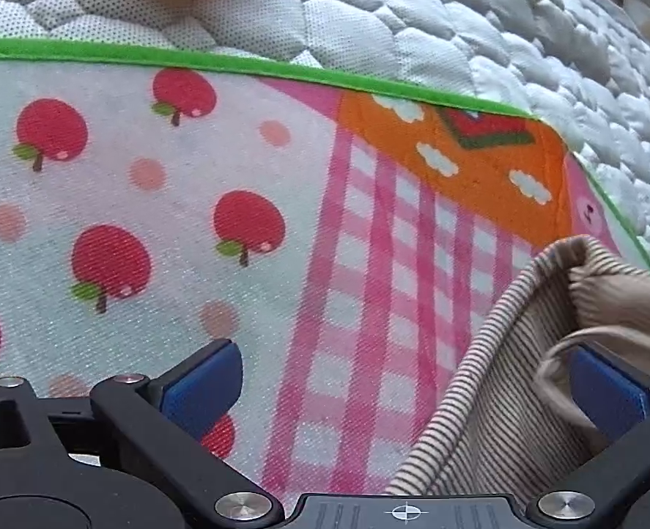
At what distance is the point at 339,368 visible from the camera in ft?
0.711

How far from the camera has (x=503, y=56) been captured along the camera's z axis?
1.378 ft

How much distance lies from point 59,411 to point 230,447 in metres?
0.107

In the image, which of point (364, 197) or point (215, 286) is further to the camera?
point (364, 197)

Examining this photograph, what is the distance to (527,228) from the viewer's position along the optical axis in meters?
0.332

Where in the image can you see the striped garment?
[513,390]

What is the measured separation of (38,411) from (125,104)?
0.520 ft

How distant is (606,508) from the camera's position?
0.059m

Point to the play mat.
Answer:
[37,207]

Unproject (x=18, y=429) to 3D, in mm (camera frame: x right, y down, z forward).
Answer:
(-59, 32, 89)

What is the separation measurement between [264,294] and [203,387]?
9.5cm

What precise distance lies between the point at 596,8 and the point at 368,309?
66.3 centimetres

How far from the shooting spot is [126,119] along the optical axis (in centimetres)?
21.0

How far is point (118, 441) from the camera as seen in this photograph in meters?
0.087

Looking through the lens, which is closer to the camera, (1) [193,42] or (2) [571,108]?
(1) [193,42]

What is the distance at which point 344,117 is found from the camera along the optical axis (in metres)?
0.275

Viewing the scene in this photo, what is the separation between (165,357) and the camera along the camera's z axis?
0.623 feet

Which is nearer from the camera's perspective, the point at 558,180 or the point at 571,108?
the point at 558,180

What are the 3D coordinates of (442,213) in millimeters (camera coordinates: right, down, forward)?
(65, -28, 297)
